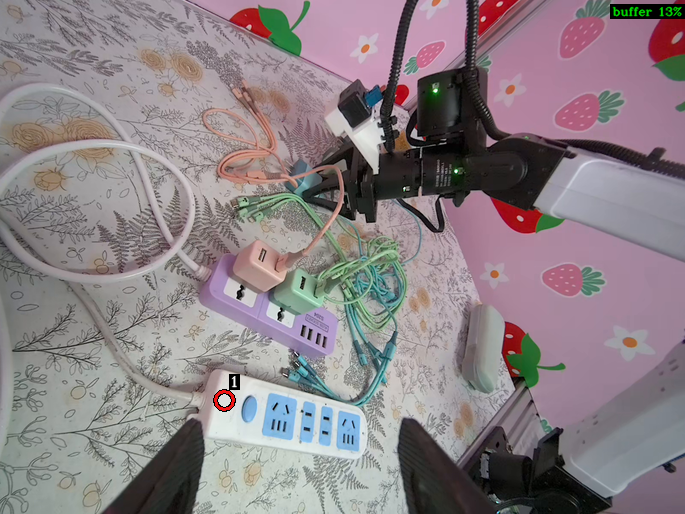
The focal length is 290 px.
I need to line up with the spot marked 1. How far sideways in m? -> Left 0.066 m
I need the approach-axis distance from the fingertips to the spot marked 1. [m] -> 0.115 m
